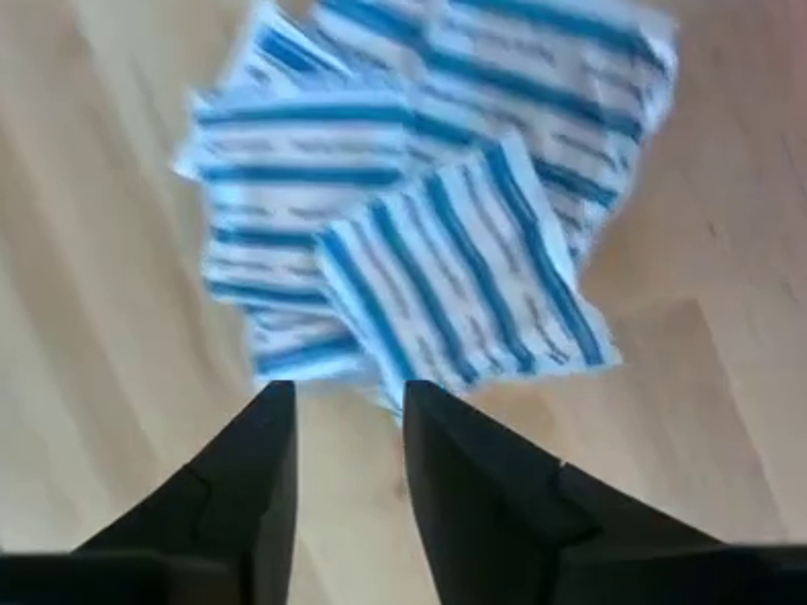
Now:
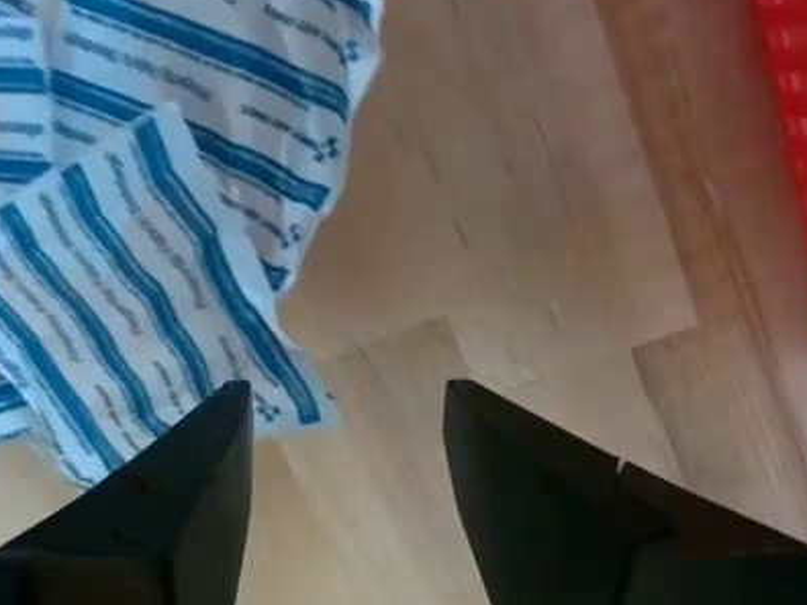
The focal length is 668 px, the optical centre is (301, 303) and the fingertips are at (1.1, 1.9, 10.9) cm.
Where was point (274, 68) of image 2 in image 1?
[583, 107]
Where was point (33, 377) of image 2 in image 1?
[371, 329]
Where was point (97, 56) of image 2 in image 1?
[443, 101]
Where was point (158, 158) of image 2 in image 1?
[501, 169]
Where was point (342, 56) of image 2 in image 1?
[640, 97]
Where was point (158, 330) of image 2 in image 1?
[477, 292]
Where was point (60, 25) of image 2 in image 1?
[416, 80]
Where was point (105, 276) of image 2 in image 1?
[443, 253]
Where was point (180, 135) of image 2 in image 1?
[521, 154]
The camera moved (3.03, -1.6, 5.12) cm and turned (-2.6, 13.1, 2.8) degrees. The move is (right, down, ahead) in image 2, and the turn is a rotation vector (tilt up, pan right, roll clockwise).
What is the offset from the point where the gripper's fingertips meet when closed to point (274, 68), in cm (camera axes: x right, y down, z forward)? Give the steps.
Match in image 1: (583, 107)
Lens distortion: small
Corrected for the turn = (583, 107) rotated by (2.6, -13.1, -2.8) degrees = (409, 78)
Disparity in x = 409 - 274 = 135 px
Pixels from centre = 409 - 301 = 108 px
Depth = (focal length * move right - pixels from centre * move ahead) / disparity = (668 * 3.03 - 108 * 5.12) / 135 = (2024.04 - 552.96) / 135 = 1471.08 / 135 = 10.9 cm
Right of the camera = (x - centre x) * depth / focal length = (274 - 301) * 10.9 / 668 = -0.4 cm
Down from the camera = (y - centre y) * depth / focal length = (68 - 303) * 10.9 / 668 = -3.8 cm
Offset = (right, down, depth) - fingertips = (-0.4, -3.8, 10.9) - (1.1, 1.9, 10.9) = (-1.5, -5.7, 0.0) cm
Between the fingers? no
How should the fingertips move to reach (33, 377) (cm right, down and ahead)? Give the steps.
Match in image 1: (371, 329)
Lens distortion: small
Corrected for the turn = (371, 329) rotated by (2.6, -13.1, -2.8) degrees = (218, 299)
Disparity in x = 218 - 33 = 185 px
Pixels from centre = 218 - 301 = -83 px
Depth = (focal length * move right - pixels from centre * move ahead) / disparity = (668 * 3.03 - (-83) * 5.12) / 185 = (2024.04 - (-424.96)) / 185 = 2449 / 185 = 13.2 cm
Right of the camera = (x - centre x) * depth / focal length = (33 - 301) * 13.2 / 668 = -5.3 cm
Down from the camera = (y - centre y) * depth / focal length = (377 - 303) * 13.2 / 668 = 1.5 cm
Offset = (right, down, depth) - fingertips = (-5.3, 1.5, 13.2) - (1.1, 1.9, 10.9) = (-6.4, -0.4, 2.3) cm
Between the fingers? no
